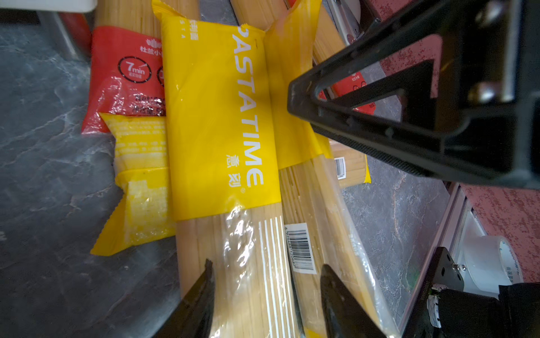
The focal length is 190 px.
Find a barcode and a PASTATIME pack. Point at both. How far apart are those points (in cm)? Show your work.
Barcode: at (301, 248), depth ~ 15.3 cm
PASTATIME pack: at (218, 117), depth ~ 13.8 cm
Difference across the image ~ 11.4 cm
Depth difference = 15.3 - 13.8 = 1.5 cm
Total distance = sqrt(difference across the image**2 + depth difference**2) = sqrt(11.4**2 + 1.5**2) = 11.5 cm
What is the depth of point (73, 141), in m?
0.14
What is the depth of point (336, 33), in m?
0.30
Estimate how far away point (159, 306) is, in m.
0.14
